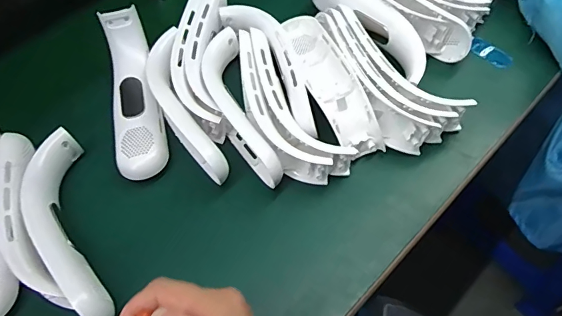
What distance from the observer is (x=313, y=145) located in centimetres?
40.8

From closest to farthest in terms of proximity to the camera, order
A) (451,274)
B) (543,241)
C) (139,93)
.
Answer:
(139,93) → (543,241) → (451,274)

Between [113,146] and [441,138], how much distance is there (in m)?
0.342

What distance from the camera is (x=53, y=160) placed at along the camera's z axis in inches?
16.95

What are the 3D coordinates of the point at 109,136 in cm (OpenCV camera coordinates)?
(-18.3, -2.3, 46.4)

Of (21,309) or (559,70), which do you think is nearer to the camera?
(21,309)

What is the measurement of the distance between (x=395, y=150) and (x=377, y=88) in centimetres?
6.6

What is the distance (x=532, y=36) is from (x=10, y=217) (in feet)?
1.917

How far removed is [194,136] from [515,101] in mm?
341

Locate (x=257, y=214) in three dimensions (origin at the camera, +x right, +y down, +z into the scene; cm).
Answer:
(-2.3, 5.5, 41.9)

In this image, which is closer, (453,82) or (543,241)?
(453,82)

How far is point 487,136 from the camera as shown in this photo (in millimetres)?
443

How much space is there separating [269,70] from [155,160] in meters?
0.148

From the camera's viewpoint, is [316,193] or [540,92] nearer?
[316,193]

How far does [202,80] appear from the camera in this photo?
17.95 inches

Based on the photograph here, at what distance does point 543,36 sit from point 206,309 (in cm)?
48.3

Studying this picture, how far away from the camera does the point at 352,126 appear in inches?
16.96

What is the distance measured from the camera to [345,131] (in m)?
0.430

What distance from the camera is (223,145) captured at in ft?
1.501

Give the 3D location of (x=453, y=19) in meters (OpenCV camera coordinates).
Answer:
(0.192, -0.154, 0.480)

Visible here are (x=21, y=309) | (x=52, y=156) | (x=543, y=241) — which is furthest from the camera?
(x=543, y=241)

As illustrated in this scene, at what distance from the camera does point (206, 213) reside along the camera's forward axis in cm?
42.1

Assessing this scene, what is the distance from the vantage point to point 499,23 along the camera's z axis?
535 mm
